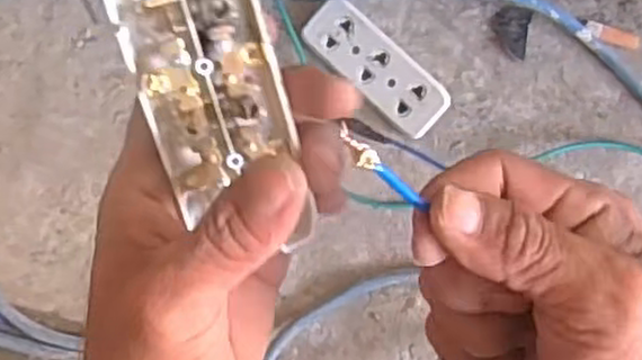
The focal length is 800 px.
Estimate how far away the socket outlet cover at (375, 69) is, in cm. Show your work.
Endpoints: (315, 10), (436, 124)
Physical size ≈ 11.5 cm
Apparent size = √((436 - 315)² + (124 - 10)²) = 166 px
Depth = focal length × physical size / apparent size = 800 × 11.5 / 166 = 55.4 cm
